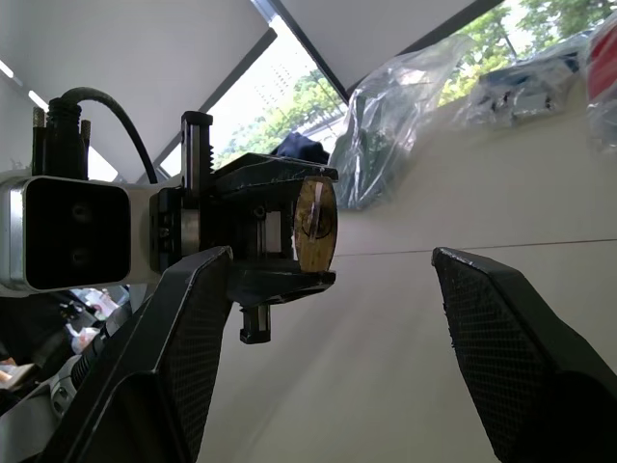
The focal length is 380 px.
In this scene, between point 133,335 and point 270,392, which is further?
point 270,392

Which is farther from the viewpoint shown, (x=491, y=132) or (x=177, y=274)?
(x=491, y=132)

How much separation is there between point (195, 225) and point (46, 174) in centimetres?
6.3

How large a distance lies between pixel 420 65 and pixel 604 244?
428 millimetres

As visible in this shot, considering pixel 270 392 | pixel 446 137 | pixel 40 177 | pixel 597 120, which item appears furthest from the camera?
pixel 446 137

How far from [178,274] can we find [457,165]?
0.473 m

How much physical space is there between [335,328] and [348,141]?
0.336m

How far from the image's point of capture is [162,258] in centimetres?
16.2

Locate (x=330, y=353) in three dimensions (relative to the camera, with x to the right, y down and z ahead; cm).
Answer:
(2.8, 12.6, 39.2)

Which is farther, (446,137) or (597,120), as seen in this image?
(446,137)

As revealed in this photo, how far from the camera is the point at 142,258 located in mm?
162

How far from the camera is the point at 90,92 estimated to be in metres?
0.183

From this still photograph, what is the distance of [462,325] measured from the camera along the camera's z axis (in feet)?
0.282

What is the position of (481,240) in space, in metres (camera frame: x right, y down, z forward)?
(0.167, 0.008, 0.354)

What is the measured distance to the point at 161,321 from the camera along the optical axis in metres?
0.064

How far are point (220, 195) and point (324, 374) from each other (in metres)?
0.267

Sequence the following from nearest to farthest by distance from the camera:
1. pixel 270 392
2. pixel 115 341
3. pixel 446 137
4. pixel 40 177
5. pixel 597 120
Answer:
pixel 115 341
pixel 40 177
pixel 597 120
pixel 270 392
pixel 446 137

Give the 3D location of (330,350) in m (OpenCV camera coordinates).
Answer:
(0.028, 0.124, 0.395)

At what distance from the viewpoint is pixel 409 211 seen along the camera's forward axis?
1.609 feet

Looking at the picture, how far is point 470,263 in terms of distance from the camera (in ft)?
0.271

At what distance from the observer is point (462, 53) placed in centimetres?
57.2

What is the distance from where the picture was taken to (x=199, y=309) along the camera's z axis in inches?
2.92

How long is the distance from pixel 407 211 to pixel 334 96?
555mm
